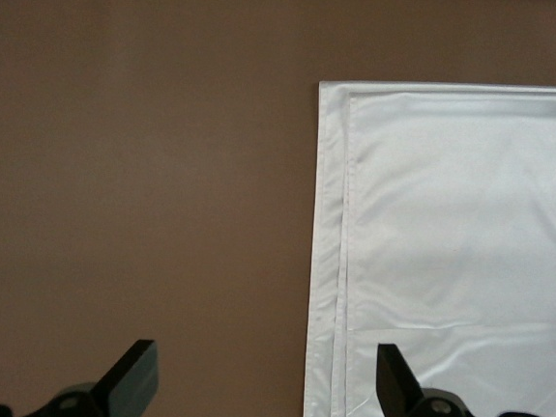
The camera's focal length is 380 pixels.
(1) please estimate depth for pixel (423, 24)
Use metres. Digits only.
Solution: 0.537
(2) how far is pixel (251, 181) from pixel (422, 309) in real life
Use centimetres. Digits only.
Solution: 32.3
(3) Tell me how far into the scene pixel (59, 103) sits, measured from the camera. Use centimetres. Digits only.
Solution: 56.3
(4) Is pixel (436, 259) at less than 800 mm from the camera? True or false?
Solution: True
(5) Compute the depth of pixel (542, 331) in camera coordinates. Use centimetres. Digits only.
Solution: 55.4
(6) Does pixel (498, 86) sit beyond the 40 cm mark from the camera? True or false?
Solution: True
